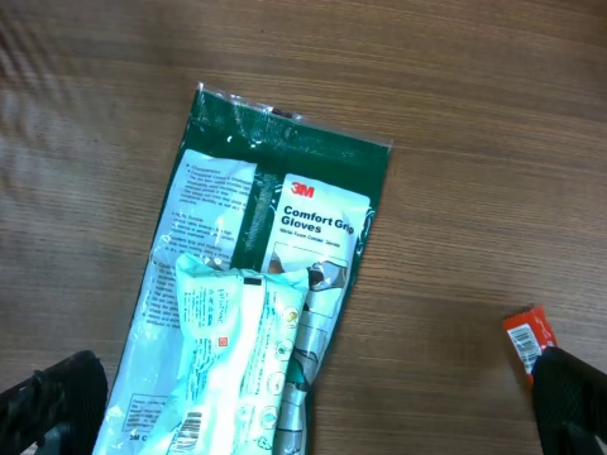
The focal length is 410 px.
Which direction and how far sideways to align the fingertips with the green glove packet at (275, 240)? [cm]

Left by 2.9 cm.

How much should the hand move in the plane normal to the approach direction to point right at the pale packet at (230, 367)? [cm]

Left by 5.0 cm / down by 10.2 cm.

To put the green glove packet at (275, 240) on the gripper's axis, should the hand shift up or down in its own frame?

Down.

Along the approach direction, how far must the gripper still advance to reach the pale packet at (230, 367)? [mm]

105 mm.

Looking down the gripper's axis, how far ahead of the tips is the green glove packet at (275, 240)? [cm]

16.7 cm.

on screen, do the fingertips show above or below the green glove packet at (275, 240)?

Below.

